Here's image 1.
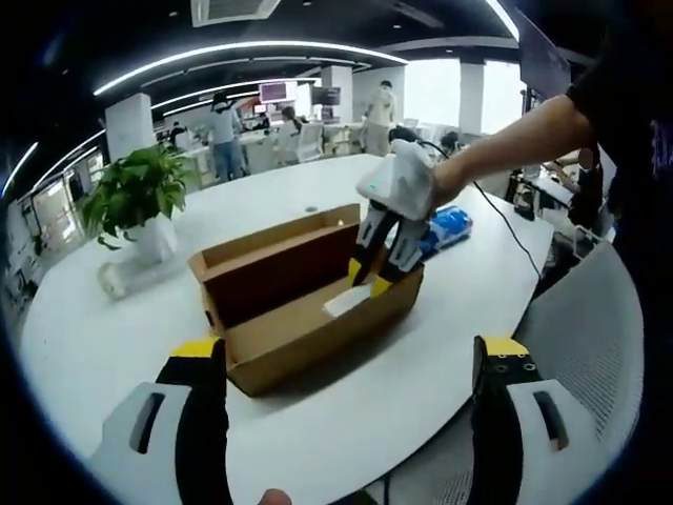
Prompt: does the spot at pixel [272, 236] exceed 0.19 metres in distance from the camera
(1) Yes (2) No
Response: 1

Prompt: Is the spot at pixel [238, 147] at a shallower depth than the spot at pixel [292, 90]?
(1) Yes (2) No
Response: 1

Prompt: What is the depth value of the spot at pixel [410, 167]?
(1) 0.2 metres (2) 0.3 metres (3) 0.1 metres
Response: 1

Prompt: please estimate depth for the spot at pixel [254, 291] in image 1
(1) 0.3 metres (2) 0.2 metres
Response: 1

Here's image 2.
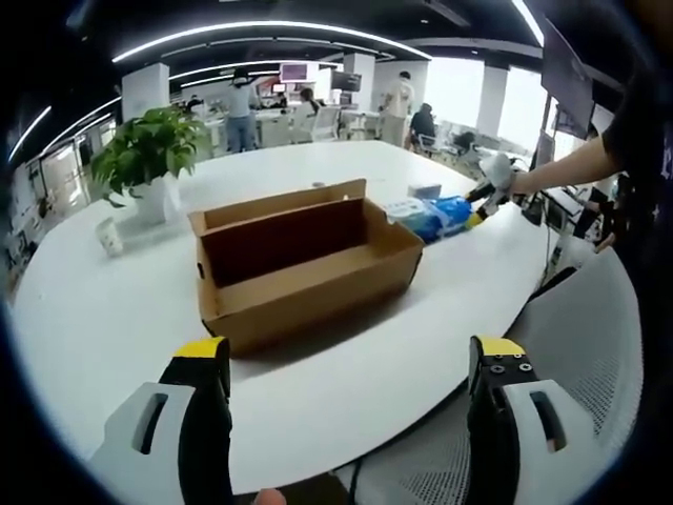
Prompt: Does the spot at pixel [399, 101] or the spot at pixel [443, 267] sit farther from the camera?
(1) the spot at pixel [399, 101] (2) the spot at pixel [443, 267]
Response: 1

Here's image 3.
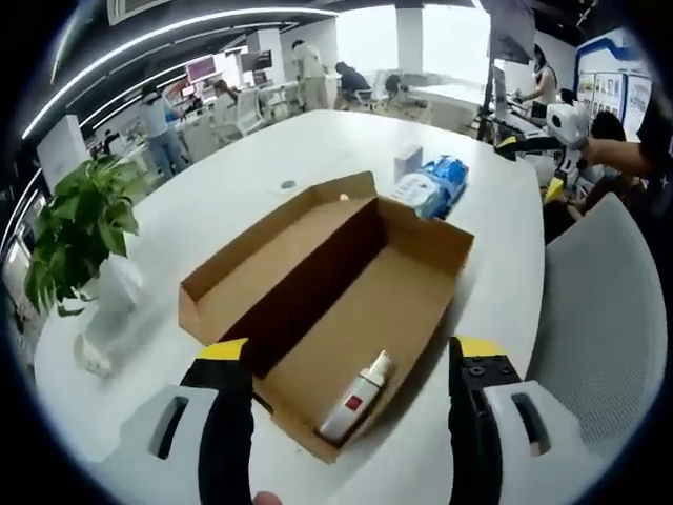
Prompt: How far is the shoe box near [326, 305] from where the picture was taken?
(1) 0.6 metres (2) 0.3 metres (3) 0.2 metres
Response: 2

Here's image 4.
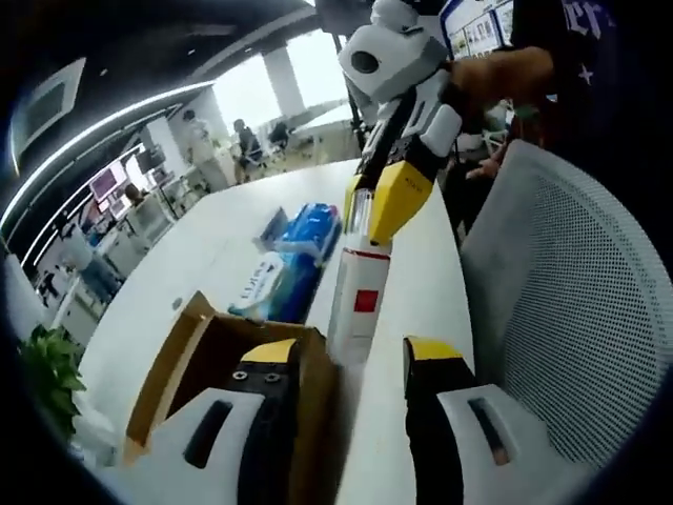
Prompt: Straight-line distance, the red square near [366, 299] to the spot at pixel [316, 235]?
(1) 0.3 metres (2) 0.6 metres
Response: 1

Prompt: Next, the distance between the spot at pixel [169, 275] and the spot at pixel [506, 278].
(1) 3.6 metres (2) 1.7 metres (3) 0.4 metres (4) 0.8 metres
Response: 4

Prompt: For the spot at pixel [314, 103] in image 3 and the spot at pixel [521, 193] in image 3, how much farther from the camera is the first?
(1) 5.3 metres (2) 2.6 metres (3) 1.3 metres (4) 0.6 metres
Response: 2

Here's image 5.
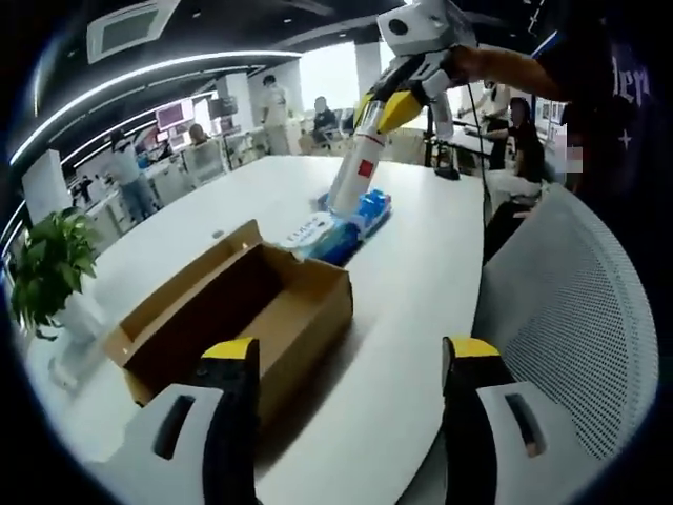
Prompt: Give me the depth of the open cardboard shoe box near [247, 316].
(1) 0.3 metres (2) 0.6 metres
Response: 1

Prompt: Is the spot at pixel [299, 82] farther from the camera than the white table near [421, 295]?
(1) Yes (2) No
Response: 1

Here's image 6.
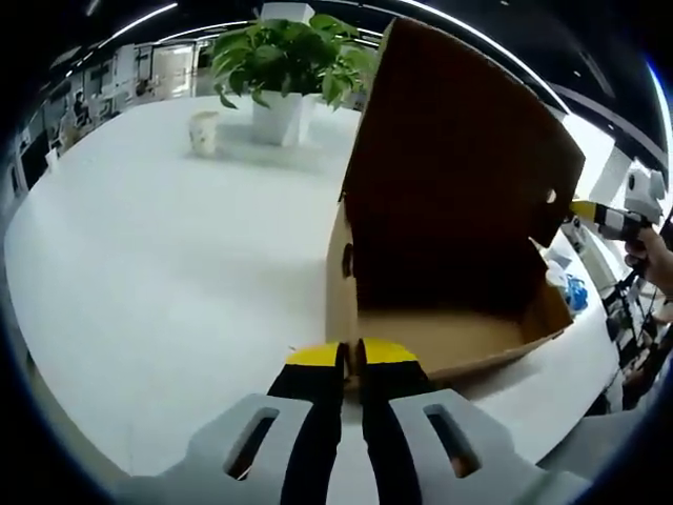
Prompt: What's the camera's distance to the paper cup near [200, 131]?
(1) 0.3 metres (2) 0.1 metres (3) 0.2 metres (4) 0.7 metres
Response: 1

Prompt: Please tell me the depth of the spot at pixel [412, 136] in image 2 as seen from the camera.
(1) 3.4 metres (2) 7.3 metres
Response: 1

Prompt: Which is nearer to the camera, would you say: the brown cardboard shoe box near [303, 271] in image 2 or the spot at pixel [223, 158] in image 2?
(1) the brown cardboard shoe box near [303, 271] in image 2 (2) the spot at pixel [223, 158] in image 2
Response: 1

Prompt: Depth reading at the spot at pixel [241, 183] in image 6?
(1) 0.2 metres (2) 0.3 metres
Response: 2

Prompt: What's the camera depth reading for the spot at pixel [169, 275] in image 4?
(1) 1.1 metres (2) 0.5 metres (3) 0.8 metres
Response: 2

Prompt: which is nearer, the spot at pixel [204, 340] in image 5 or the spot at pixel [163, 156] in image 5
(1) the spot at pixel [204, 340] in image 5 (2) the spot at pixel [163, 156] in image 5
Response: 1

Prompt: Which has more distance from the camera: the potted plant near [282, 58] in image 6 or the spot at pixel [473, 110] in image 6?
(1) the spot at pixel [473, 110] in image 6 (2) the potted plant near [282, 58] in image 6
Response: 2

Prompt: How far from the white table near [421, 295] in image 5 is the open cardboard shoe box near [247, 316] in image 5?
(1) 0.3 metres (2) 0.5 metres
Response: 1

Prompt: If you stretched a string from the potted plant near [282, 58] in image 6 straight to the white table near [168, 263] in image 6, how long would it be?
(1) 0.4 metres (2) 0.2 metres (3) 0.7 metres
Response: 1

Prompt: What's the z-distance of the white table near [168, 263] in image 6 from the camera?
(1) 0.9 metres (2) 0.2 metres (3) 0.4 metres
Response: 2

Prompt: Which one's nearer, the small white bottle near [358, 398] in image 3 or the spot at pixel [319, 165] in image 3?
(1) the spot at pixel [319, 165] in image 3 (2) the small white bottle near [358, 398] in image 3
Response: 2

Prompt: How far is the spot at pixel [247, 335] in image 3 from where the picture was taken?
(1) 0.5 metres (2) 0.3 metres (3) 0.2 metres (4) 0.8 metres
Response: 3

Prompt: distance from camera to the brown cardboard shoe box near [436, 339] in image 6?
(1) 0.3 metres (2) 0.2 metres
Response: 2

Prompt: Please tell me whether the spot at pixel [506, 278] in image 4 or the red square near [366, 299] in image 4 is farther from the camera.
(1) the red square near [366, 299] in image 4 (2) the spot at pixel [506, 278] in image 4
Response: 2

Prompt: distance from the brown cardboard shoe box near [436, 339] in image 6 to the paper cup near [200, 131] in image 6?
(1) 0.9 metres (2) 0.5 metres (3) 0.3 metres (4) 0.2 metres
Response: 2

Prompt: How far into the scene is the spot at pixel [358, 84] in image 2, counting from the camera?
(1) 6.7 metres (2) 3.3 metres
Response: 2

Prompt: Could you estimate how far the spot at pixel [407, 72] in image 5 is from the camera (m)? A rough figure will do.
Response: 0.2 metres

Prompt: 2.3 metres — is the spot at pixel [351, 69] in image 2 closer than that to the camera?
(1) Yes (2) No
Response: 2

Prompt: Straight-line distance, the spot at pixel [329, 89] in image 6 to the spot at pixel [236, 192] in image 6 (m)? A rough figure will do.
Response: 0.2 metres

